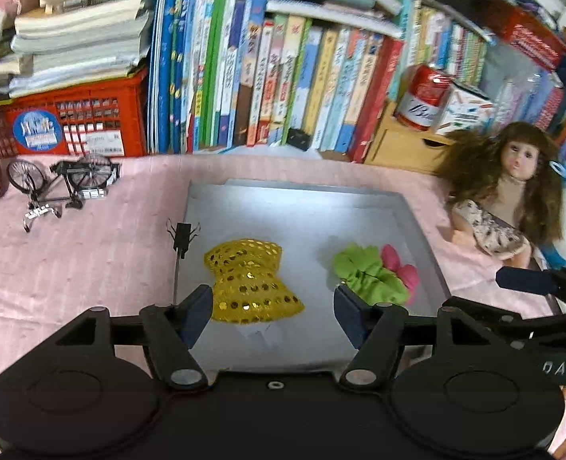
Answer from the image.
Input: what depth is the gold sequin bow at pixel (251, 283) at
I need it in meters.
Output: ~0.245m
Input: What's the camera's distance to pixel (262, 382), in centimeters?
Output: ~6.0cm
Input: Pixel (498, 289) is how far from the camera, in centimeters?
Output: ~37.1cm
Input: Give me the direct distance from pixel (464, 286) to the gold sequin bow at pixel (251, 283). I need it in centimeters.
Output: ~31.4cm
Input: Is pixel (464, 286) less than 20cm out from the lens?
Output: nope
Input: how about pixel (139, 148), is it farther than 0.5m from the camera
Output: nope
